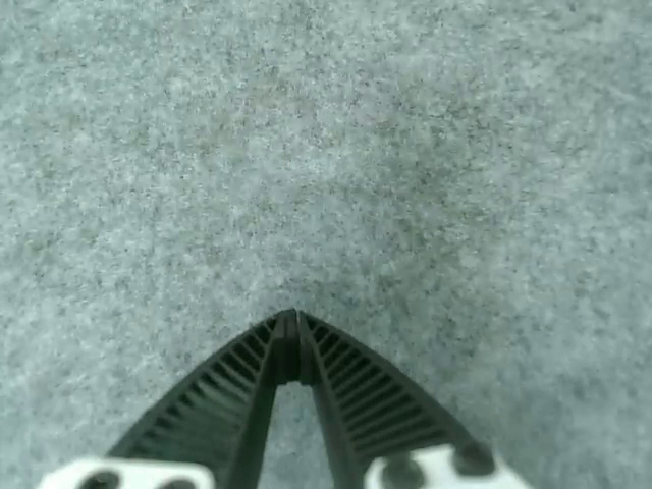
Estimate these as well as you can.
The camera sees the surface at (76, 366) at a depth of 15.0 cm.
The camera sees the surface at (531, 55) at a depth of 18.5 cm.
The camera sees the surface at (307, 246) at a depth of 16.3 cm.
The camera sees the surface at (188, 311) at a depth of 15.6 cm.
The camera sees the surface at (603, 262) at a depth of 16.3 cm.
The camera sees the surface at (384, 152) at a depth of 17.3 cm.
